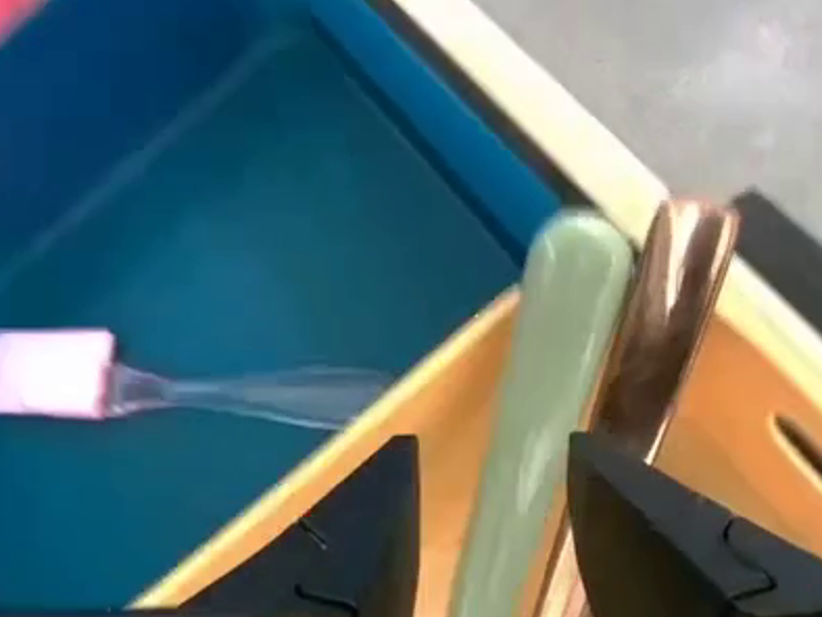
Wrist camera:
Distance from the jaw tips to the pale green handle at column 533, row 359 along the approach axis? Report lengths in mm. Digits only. 22
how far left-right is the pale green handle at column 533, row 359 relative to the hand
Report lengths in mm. right by 6
